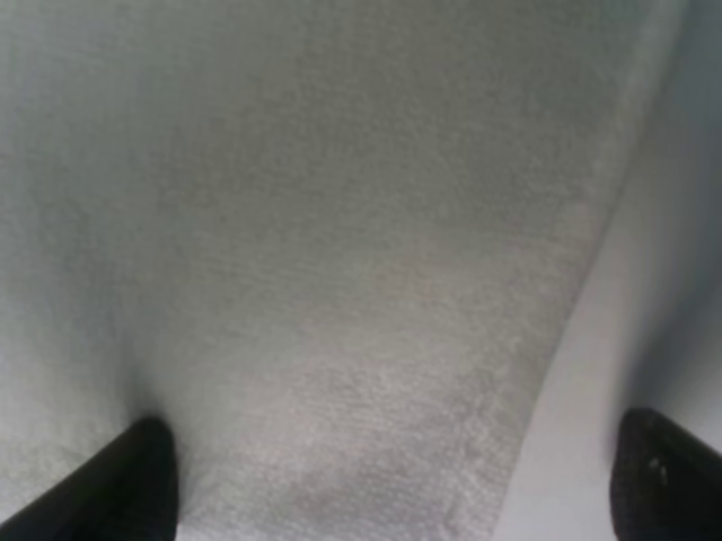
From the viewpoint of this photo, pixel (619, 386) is 11.8 cm away.
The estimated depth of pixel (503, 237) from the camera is 11.0 cm.
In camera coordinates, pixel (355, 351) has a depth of 11.7 cm.
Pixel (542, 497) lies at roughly 12.7 cm from the camera.
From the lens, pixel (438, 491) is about 12.6 cm away.
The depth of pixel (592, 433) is 12.2 cm.
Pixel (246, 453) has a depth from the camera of 12.5 cm.
